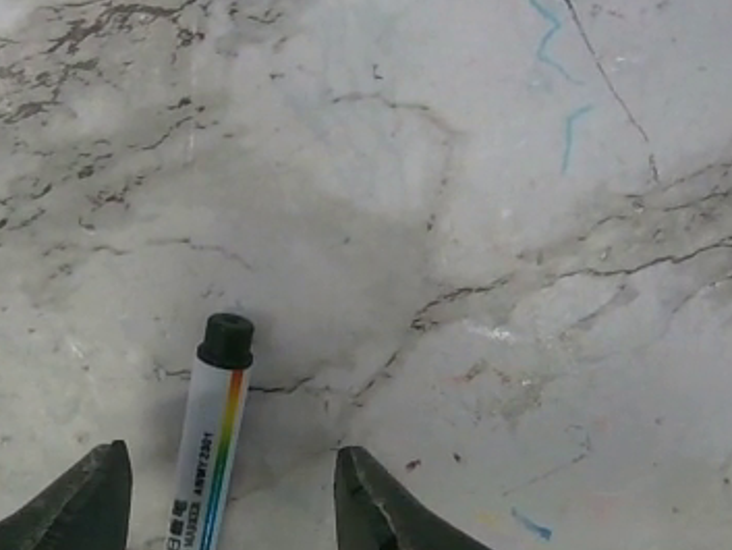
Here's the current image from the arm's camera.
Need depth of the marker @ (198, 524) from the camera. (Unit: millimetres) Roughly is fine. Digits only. 157
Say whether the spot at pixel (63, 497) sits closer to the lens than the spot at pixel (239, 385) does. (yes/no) Yes
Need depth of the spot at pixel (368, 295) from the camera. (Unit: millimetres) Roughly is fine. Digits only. 153
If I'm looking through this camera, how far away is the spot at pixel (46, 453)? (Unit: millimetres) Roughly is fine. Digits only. 158
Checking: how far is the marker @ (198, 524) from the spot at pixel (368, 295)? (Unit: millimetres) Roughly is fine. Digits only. 57
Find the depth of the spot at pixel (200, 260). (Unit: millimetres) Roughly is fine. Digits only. 150
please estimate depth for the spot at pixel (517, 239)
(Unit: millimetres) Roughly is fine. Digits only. 152
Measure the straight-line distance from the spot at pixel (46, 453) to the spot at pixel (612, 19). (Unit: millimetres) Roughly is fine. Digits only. 132
